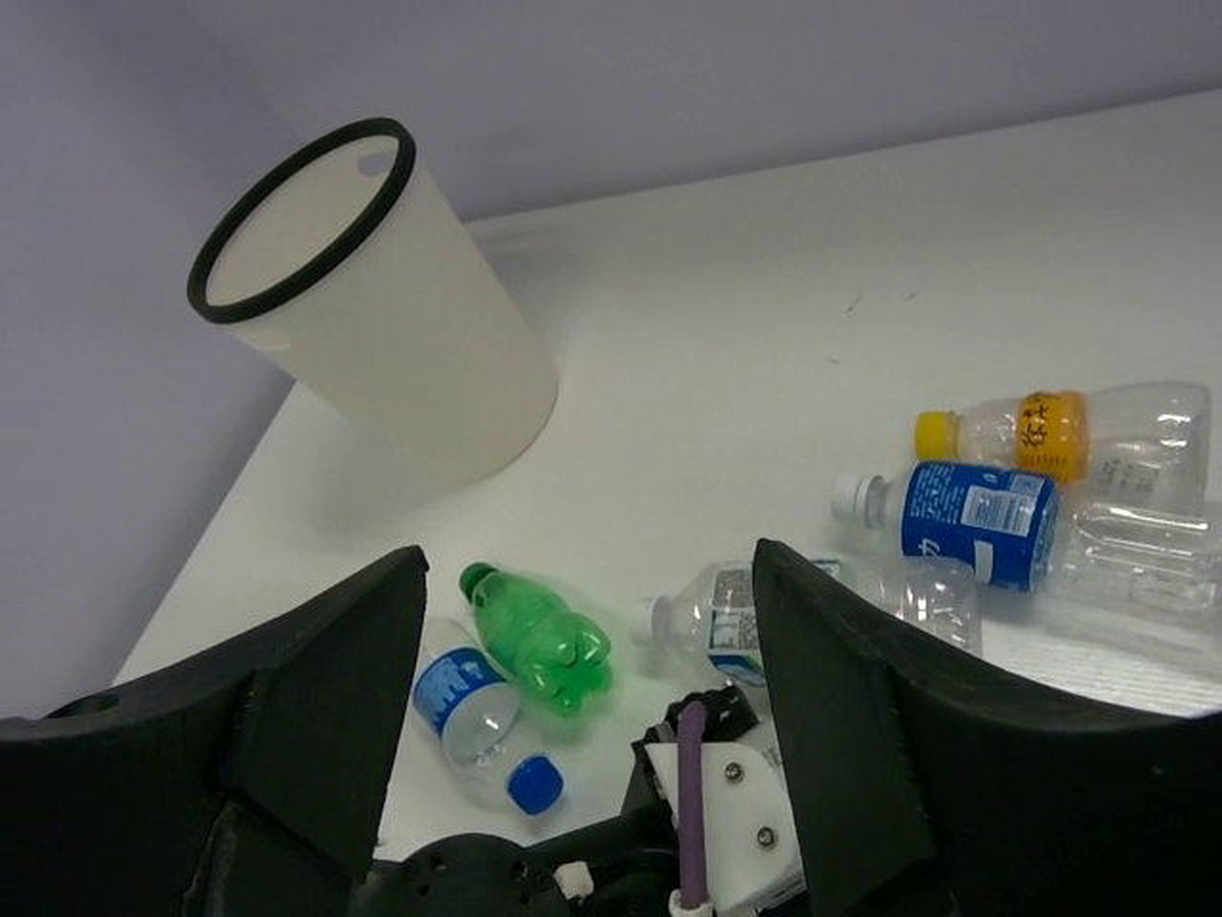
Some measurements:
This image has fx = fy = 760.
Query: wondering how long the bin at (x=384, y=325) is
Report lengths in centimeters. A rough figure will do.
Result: 29 cm
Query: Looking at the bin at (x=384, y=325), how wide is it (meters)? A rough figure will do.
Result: 0.16 m
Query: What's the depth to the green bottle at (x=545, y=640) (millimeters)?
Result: 453 mm
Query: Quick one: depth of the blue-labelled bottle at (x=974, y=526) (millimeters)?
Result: 385 mm
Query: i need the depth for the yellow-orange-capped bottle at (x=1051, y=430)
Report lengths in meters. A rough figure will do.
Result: 0.40 m
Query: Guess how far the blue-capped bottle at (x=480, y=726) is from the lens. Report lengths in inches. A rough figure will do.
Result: 18 in
